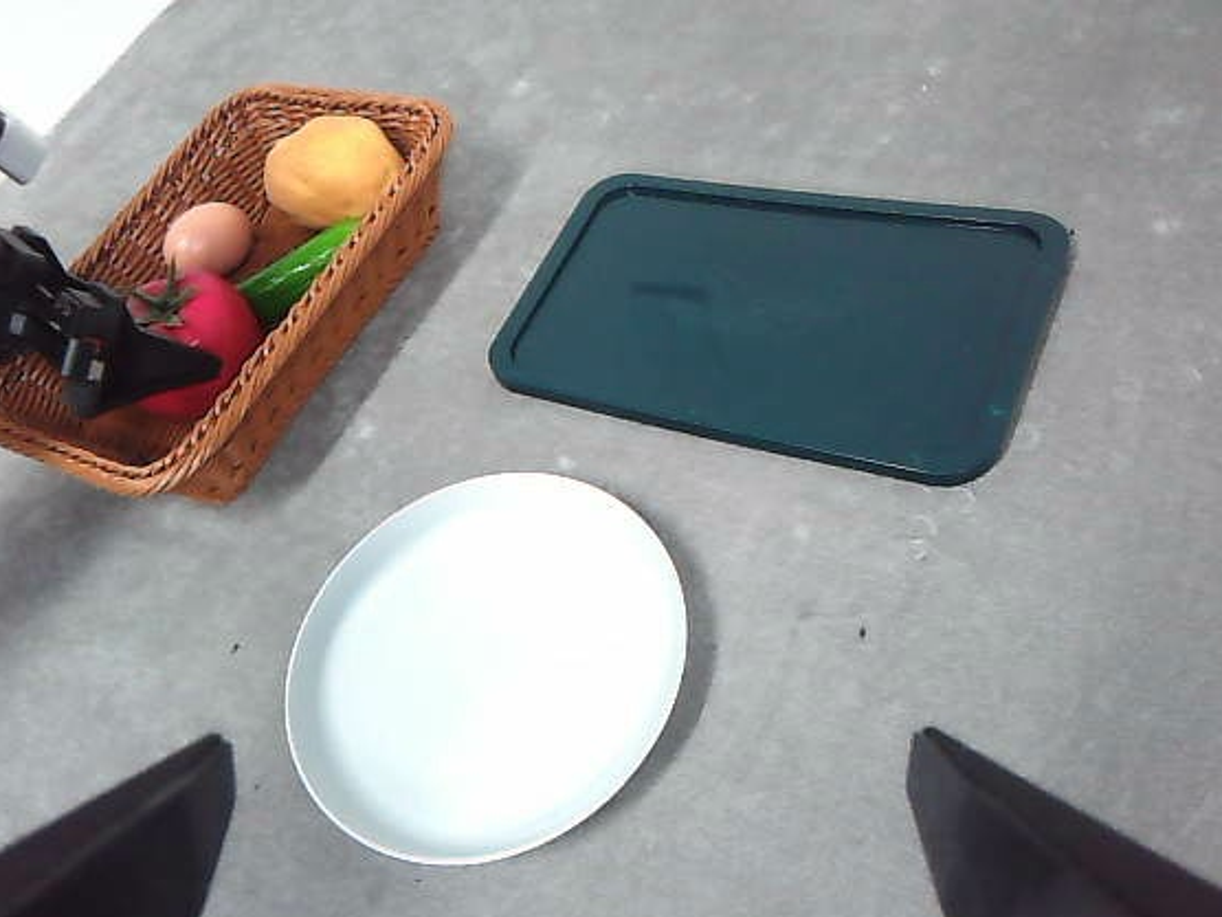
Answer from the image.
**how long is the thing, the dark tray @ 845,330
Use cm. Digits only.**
26.8

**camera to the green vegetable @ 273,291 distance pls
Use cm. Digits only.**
58.0

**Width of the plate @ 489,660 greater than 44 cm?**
no

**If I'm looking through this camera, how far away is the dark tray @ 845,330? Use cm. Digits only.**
49.1

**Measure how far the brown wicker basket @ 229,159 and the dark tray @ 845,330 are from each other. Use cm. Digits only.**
42.3

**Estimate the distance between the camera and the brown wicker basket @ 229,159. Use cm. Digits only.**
65.7

